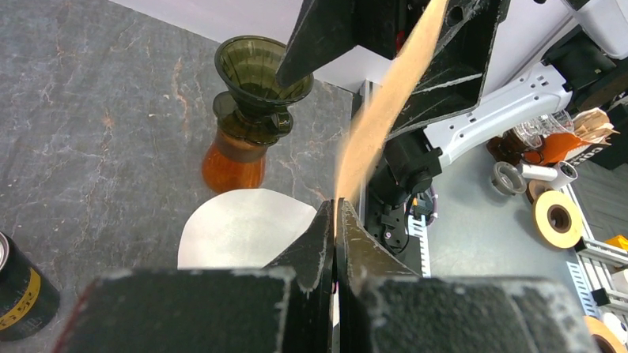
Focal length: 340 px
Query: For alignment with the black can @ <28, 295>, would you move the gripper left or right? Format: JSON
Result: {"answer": "left"}
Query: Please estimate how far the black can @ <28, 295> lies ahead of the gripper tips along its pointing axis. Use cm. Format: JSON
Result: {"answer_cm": 1.2}
